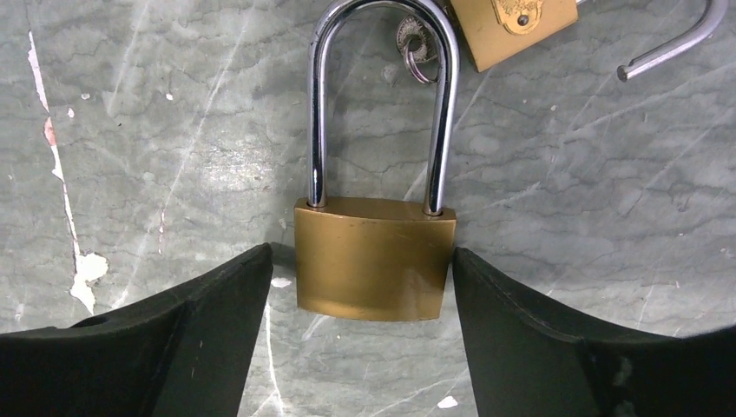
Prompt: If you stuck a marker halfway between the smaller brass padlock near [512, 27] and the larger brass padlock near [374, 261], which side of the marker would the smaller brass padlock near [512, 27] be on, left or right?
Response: right

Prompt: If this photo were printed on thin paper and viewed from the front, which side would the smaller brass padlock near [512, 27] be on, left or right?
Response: right

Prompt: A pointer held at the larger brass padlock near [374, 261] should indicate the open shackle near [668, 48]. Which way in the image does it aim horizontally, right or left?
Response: right

